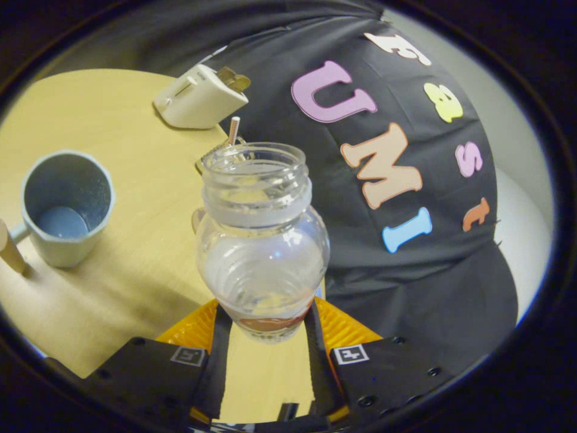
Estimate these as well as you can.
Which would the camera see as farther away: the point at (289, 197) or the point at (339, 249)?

the point at (339, 249)

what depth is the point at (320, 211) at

84.5 centimetres

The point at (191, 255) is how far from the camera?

27.0 centimetres

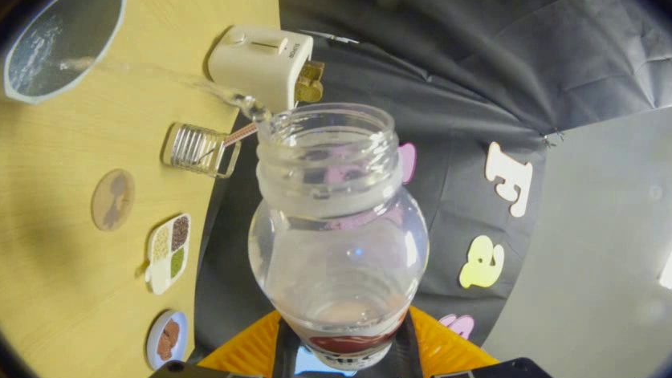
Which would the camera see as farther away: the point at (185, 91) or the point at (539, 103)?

the point at (539, 103)

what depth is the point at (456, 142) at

94.3 centimetres

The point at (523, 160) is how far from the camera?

100.7 centimetres

